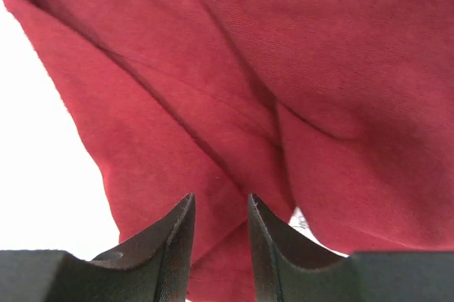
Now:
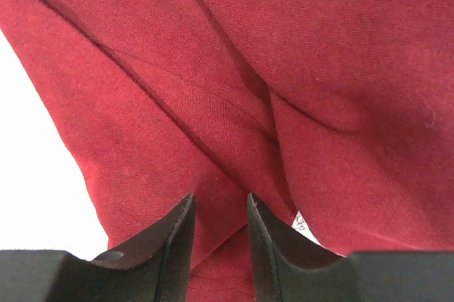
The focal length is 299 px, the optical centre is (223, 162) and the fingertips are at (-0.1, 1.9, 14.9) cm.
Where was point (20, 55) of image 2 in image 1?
[45, 66]
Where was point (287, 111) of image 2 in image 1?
[291, 120]
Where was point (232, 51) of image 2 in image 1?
[243, 64]
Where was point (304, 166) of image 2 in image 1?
[306, 169]
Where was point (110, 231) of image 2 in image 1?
[121, 225]
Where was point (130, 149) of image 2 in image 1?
[139, 150]
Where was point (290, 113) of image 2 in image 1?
[294, 121]
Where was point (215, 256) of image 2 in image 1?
[216, 249]
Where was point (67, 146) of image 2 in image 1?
[86, 147]
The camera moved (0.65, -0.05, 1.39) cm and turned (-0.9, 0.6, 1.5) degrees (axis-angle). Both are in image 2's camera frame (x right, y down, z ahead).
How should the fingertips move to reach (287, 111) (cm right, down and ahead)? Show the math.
In image 1: (291, 120)
Lens distortion: small
Corrected for the turn = (291, 120) rotated by (0.9, -0.6, -1.5) degrees = (287, 114)
Shift in y = 114 − 111 = 3 px, too small to triangulate
Estimated depth ≈ 13.4 cm
Right of the camera = (x − centre x) × depth / focal length = (287 − 223) × 13.4 / 299 = 2.9 cm
Down from the camera = (y − centre y) × depth / focal length = (111 − 162) × 13.4 / 299 = -2.3 cm
Offset = (right, down, depth) − fingertips = (2.9, -2.3, 13.4) − (-0.1, 1.9, 14.9) = (3.0, -4.2, -1.5) cm
Is that point where the fingertips would close? no
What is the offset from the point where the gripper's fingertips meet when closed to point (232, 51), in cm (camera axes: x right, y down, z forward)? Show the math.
In image 1: (243, 64)
Lens distortion: small
Corrected for the turn = (243, 64) rotated by (0.9, -0.6, -1.5) degrees = (237, 58)
Shift in y = 58 − 51 = 7 px, too small to triangulate
Estimated depth ≈ 14.8 cm
Right of the camera = (x − centre x) × depth / focal length = (232 − 223) × 14.8 / 299 = 0.4 cm
Down from the camera = (y − centre y) × depth / focal length = (51 − 162) × 14.8 / 299 = -5.5 cm
Offset = (right, down, depth) − fingertips = (0.4, -5.5, 14.8) − (-0.1, 1.9, 14.9) = (0.5, -7.4, -0.1) cm
Is that point where the fingertips would close? no
